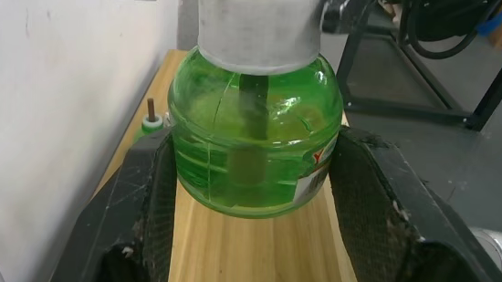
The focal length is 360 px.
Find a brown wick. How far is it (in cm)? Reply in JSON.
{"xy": [150, 100], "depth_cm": 38.1}
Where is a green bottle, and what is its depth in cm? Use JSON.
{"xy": [255, 137], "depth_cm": 7.6}
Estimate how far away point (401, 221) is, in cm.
5.9
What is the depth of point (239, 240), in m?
0.319
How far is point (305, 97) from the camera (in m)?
0.076
